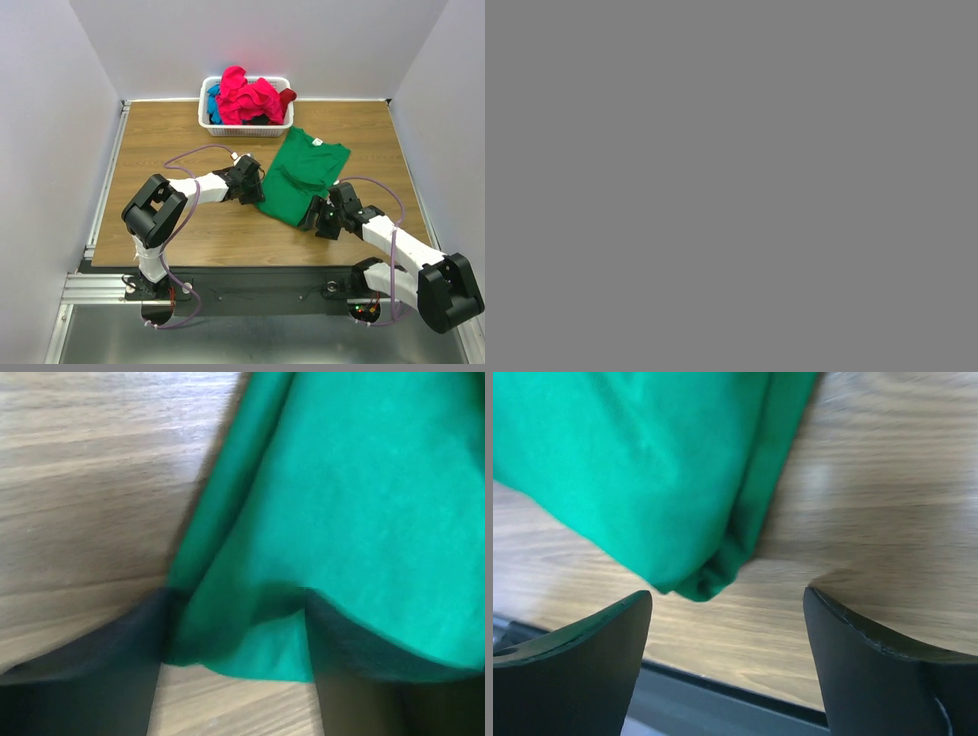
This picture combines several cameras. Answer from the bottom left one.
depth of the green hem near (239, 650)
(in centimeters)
15.1 centimeters
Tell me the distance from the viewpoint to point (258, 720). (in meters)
0.210 meters
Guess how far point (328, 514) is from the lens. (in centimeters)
15.1 centimeters
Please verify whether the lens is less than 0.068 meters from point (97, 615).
No
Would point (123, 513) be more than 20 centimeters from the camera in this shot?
No
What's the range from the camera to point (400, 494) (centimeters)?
16.2 centimeters
